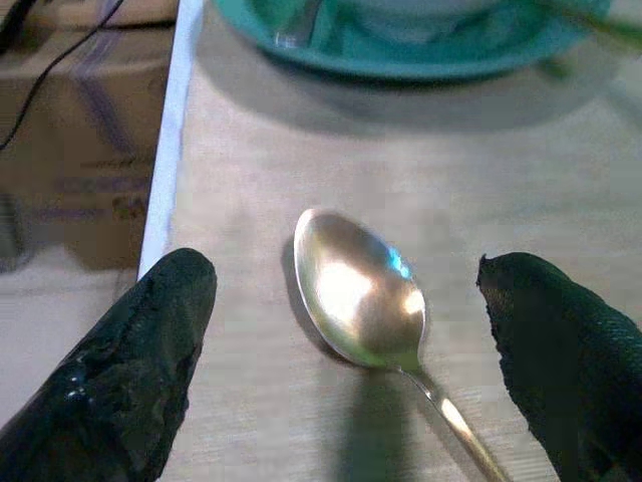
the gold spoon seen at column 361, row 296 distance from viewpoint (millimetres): 148
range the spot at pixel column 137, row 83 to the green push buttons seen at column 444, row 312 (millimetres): no green push buttons in this image
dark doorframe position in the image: no dark doorframe in view
